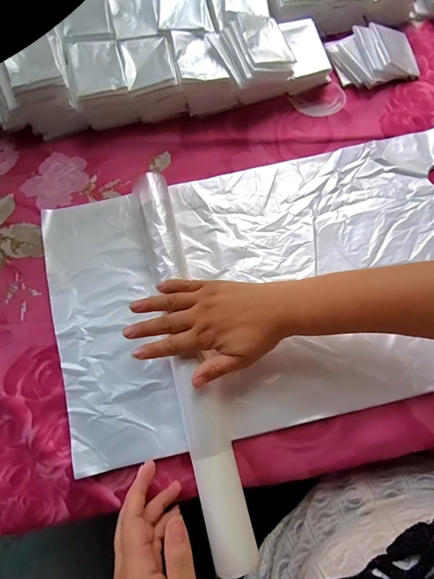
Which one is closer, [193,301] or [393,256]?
[193,301]

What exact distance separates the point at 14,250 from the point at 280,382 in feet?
1.148

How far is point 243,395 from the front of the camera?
33.4 centimetres

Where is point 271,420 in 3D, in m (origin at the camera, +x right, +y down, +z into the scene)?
(0.056, 0.135, 0.328)

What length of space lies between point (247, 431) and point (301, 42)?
0.492m

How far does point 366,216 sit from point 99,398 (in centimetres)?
36.8

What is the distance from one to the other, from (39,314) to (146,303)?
5.63 inches

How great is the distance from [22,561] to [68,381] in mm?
797

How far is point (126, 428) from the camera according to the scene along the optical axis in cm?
32.5

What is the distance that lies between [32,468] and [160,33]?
1.761ft

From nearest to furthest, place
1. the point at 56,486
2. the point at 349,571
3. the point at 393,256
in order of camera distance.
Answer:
the point at 349,571, the point at 56,486, the point at 393,256

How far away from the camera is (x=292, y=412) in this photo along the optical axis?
33.0 centimetres

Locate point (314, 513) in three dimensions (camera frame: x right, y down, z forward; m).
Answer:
(0.101, 0.232, 0.331)

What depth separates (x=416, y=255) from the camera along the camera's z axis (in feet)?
1.215

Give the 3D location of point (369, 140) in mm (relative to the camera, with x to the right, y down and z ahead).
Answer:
(199, -194, 418)

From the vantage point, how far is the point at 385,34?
0.442m

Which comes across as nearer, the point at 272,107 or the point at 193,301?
the point at 193,301

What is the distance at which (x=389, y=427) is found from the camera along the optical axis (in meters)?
0.324

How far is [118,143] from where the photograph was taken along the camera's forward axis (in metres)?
0.430

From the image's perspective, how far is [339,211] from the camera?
0.389 m

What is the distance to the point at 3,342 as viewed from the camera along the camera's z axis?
35.4 centimetres

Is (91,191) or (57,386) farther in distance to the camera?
(91,191)

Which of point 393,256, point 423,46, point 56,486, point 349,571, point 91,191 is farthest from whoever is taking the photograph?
point 423,46
